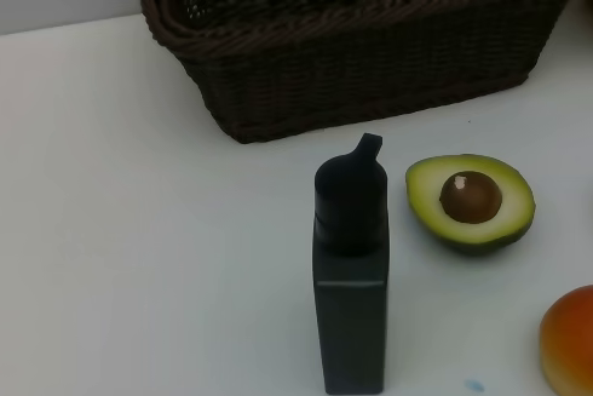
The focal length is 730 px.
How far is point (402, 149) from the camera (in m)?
0.56
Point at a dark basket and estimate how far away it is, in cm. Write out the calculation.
Location: (363, 72)
Edges: (186, 72), (529, 72)
Size in pixels = 529 − 186 = 343 px
Actual size ≈ 26.2 cm
Distance from the camera = focal length × actual size / size in pixels = 730 × 26.2 / 343 = 55.8 cm
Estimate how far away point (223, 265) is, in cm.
48.8
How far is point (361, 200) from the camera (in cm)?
29.4
